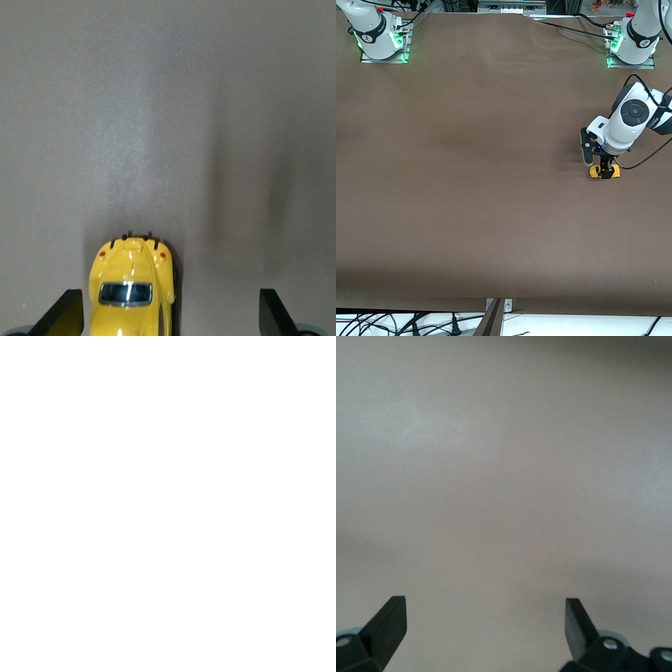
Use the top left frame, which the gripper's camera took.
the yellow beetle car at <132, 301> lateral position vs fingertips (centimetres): left 1.8
